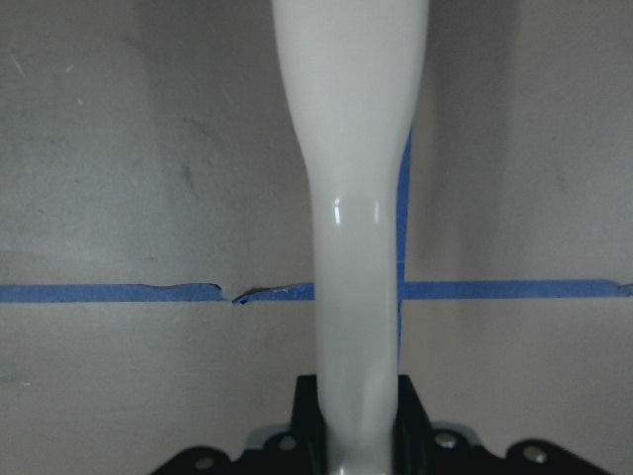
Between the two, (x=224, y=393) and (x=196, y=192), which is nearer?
(x=196, y=192)

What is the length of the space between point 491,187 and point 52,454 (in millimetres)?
288

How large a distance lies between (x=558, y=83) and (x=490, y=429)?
186 mm

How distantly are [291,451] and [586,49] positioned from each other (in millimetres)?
182

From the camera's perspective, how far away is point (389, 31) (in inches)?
4.59

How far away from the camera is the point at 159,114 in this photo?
19.3 centimetres

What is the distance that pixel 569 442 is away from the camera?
10.30 inches

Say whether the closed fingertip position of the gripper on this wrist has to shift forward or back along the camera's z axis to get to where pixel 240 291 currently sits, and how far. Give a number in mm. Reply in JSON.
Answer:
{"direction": "forward", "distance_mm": 65}

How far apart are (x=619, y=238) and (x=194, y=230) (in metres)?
0.197

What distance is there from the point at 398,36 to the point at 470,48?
7.7cm

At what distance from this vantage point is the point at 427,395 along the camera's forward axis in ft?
0.819

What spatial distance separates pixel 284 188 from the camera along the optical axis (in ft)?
0.671

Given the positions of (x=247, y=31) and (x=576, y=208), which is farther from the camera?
(x=576, y=208)

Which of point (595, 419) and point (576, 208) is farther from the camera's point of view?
point (595, 419)

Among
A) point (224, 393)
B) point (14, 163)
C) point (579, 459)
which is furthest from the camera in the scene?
point (224, 393)

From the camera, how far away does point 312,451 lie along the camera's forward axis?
0.117 metres

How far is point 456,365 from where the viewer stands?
0.241 m

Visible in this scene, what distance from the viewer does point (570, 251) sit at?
0.703 feet

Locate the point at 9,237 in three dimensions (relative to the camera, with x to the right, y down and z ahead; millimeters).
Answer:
(-146, -1, 216)

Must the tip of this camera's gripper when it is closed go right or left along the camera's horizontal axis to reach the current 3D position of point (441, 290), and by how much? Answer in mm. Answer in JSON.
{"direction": "right", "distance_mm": 48}

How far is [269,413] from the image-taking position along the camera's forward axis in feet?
0.841

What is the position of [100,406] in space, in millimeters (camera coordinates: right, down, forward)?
(-122, 94, 257)

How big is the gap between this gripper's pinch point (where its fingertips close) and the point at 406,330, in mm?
81

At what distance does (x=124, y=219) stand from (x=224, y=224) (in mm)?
46

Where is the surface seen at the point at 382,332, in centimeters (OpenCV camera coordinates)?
(1.8, 2.6, 12.7)

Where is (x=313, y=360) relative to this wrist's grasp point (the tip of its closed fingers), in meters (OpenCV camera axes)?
(-0.015, 0.006, 0.081)

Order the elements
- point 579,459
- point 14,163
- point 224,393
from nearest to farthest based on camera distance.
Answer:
point 579,459 → point 14,163 → point 224,393
